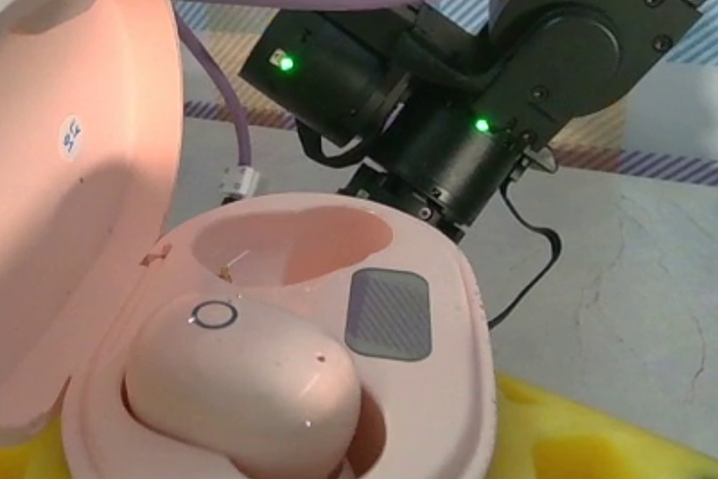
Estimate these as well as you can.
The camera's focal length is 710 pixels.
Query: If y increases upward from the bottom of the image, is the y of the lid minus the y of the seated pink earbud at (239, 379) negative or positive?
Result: positive
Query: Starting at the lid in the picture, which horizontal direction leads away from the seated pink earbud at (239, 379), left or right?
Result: left
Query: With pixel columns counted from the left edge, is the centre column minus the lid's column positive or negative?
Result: positive
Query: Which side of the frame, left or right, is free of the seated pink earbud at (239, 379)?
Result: right
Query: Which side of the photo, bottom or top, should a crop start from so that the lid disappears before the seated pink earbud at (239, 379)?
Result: top
